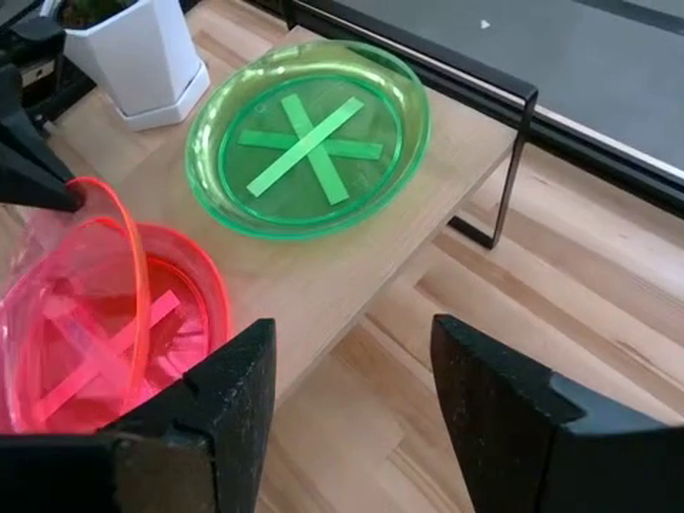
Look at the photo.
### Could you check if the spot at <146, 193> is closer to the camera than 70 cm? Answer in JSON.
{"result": true}

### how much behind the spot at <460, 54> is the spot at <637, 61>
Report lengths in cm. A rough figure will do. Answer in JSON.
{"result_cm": 131}

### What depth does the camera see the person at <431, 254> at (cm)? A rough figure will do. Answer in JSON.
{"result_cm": null}

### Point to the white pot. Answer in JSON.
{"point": [138, 57]}

